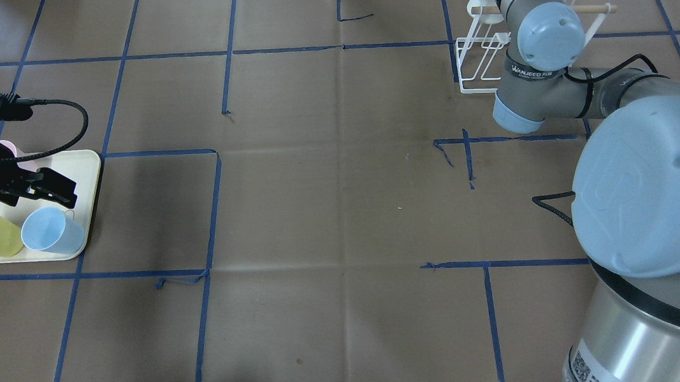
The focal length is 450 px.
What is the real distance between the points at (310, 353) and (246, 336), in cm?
11.0
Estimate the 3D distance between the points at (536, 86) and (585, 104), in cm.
7.7
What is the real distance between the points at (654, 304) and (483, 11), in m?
0.62
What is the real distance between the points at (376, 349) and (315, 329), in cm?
10.6
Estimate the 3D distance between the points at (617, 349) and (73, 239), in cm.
80.9
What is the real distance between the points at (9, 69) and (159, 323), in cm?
69.4
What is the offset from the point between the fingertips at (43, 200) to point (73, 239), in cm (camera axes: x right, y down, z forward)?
-2.7, 8.2, 12.4
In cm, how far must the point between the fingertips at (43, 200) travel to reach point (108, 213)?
20.0
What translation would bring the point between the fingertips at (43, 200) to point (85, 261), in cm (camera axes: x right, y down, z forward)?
-2.3, 12.9, 15.3
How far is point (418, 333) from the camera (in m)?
0.74
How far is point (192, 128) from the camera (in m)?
0.92
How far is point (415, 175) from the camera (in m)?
0.85
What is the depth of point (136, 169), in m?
0.89
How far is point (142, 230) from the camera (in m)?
0.83
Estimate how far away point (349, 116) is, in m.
0.91
